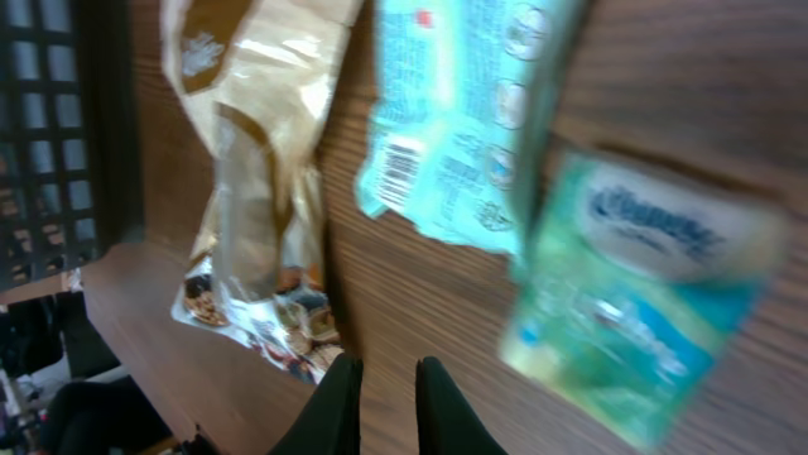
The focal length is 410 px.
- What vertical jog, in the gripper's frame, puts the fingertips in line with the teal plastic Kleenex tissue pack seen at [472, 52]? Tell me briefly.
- Estimate: 0.067 m up.
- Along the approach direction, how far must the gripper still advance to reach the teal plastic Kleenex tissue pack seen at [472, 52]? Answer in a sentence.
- The teal plastic Kleenex tissue pack seen at [472, 52] is 0.067 m ahead.
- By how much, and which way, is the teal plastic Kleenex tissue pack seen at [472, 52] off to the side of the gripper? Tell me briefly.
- Should be 0.022 m to the right.
